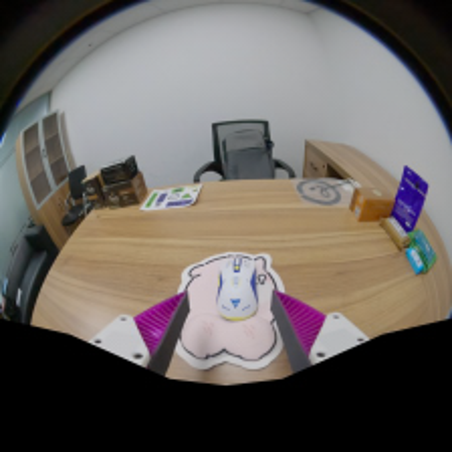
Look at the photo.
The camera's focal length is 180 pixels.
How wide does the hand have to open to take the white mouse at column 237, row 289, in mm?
Something like 56 mm.
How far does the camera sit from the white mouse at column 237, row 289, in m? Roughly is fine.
I'd say 0.25 m.
